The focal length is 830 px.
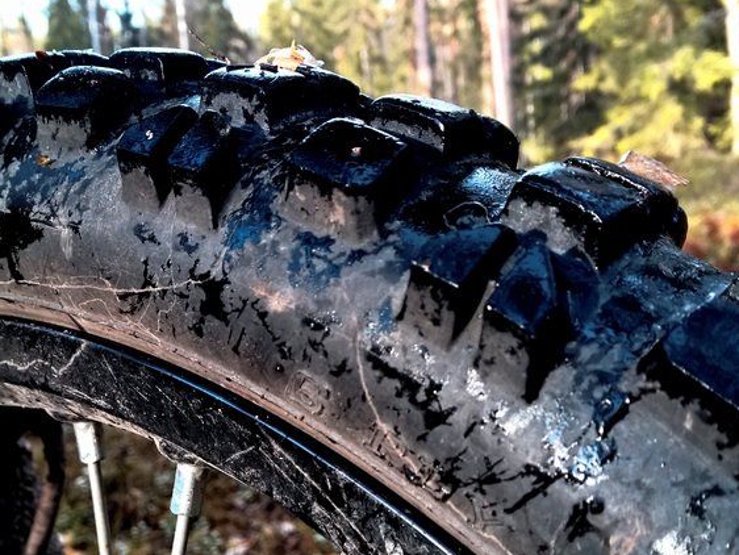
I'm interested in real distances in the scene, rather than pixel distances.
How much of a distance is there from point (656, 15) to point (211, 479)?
50.5 ft

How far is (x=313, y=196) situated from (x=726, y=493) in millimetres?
351

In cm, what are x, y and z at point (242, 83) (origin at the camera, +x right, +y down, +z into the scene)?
(-12, -19, 77)

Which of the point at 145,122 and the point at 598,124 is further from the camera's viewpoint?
the point at 598,124

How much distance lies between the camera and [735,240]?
7.18 metres

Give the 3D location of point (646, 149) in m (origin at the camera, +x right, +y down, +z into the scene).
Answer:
(4.40, -2.06, 13.49)

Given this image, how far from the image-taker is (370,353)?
24.3 inches

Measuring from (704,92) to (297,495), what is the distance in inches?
695

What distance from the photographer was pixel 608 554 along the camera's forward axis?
21.5 inches

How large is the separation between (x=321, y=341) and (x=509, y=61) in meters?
16.1

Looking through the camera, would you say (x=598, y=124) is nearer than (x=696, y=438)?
No

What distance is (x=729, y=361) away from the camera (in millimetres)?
543

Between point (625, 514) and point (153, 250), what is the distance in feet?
1.37

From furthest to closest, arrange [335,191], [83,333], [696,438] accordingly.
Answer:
1. [83,333]
2. [335,191]
3. [696,438]

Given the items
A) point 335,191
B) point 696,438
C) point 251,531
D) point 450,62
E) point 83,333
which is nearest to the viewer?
point 696,438

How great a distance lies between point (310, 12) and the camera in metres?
28.7

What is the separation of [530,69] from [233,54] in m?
9.96

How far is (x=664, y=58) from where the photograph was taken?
13538 mm

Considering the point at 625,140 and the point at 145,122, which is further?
the point at 625,140

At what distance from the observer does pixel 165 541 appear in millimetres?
3081

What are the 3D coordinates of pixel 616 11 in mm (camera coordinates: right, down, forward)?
(4195, -4562, 14290)

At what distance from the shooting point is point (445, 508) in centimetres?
61

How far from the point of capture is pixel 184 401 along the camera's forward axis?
0.71m
